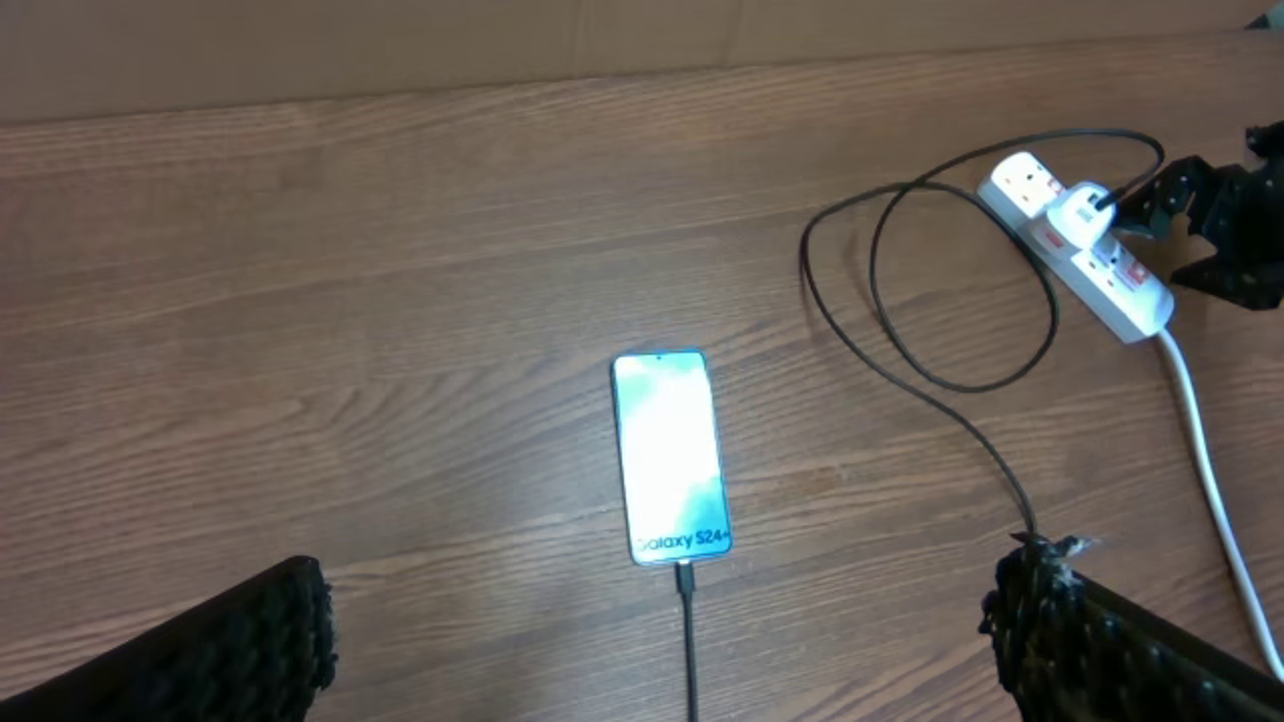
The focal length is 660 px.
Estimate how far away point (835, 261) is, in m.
0.58
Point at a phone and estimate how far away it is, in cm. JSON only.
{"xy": [667, 428], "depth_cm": 50.0}
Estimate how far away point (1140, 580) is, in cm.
53.8
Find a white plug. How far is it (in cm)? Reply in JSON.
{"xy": [1054, 217], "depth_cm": 56.7}
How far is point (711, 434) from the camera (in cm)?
50.4
